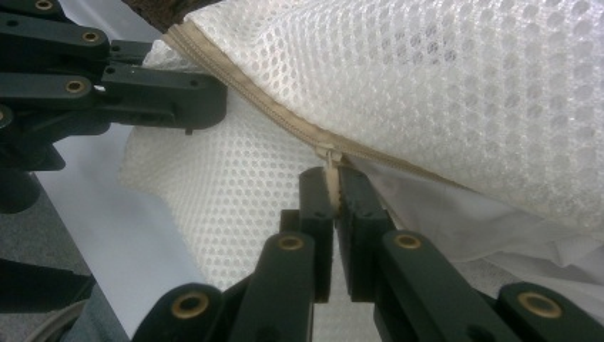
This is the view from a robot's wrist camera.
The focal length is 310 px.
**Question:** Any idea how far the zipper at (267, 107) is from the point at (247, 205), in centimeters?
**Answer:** The segment joining the zipper at (267, 107) and the point at (247, 205) has a length of 3.6 cm.

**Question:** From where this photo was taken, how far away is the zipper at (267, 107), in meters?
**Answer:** Along the camera's viewing axis, the zipper at (267, 107) is 0.094 m out.

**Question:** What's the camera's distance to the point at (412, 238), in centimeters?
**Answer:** From the lens, the point at (412, 238) is about 6.9 cm away.

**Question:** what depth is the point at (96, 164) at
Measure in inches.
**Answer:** Seen from the camera, the point at (96, 164) lies at a depth of 8.4 in.

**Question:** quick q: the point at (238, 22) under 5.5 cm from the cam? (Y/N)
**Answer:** N

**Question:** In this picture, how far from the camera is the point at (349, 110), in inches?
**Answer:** From the viewpoint of this photo, the point at (349, 110) is 3.4 in away.

